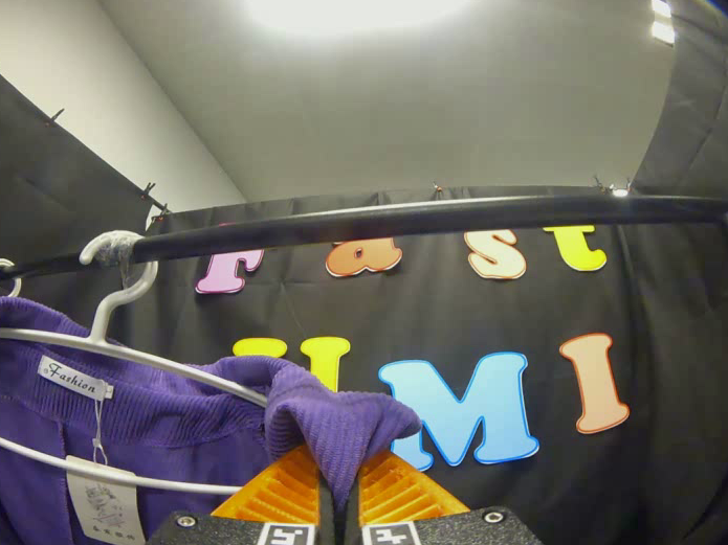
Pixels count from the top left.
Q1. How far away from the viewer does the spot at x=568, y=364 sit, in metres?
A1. 0.684 metres.

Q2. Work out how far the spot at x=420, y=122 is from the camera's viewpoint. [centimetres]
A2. 196.9 centimetres.

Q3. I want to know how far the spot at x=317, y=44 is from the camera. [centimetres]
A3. 137.4 centimetres.

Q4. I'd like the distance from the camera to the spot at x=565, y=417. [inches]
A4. 23.8 inches.

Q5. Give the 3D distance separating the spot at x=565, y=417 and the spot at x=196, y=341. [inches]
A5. 39.7 inches.

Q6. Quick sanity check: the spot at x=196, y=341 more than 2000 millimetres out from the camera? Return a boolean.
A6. False

